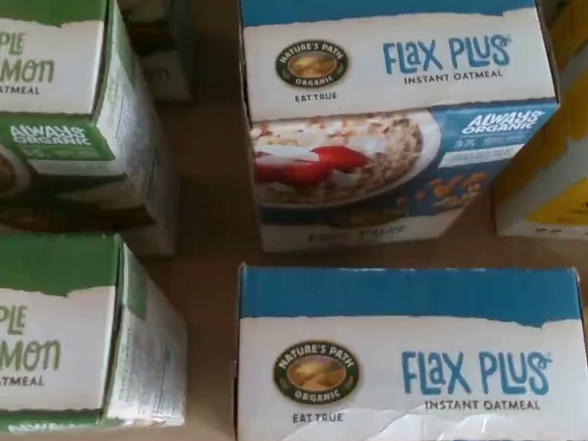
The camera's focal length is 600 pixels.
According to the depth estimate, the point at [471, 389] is 20.4 cm from the camera.
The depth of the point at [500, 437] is 20.1 cm.
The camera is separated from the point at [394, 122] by 24.2 cm.
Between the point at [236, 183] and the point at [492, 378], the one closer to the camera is the point at [492, 378].
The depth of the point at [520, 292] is 21.7 cm.
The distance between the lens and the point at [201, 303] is 41.2 cm.
